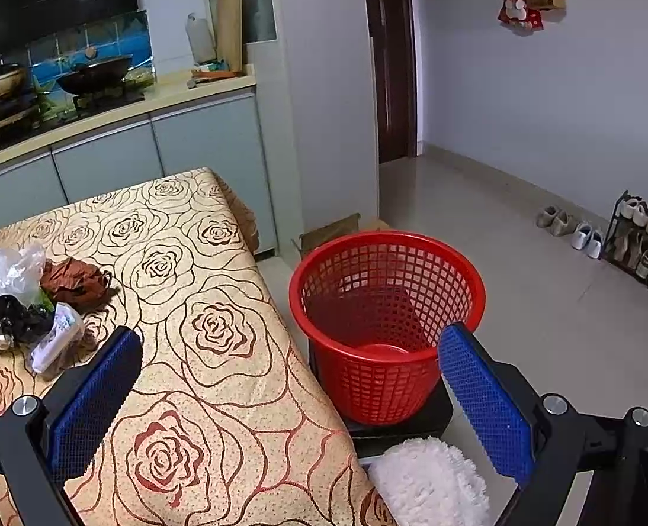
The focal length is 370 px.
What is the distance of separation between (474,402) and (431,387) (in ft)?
1.064

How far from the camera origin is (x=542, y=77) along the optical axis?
147.6 cm

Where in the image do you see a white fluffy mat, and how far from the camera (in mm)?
(429, 497), 297 mm

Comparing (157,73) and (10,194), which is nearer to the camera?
(10,194)

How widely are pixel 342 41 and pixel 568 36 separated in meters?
1.253

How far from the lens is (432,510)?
11.23 inches

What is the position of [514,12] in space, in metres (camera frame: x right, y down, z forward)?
(1.002, -1.211, 1.322)

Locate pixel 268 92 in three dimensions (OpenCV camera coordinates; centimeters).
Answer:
(-17.5, -55.8, 109.2)

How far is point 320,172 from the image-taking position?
117.3 cm

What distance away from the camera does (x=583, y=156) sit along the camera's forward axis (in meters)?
1.473

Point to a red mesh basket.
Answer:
[382,307]

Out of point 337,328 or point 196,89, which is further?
point 196,89

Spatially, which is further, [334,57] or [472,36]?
[472,36]

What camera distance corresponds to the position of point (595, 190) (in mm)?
1475

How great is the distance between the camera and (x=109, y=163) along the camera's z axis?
3.372ft

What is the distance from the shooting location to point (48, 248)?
18.63 inches

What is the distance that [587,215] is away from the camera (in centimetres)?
155.1

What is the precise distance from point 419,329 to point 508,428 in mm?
435

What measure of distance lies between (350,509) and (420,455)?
16.9cm
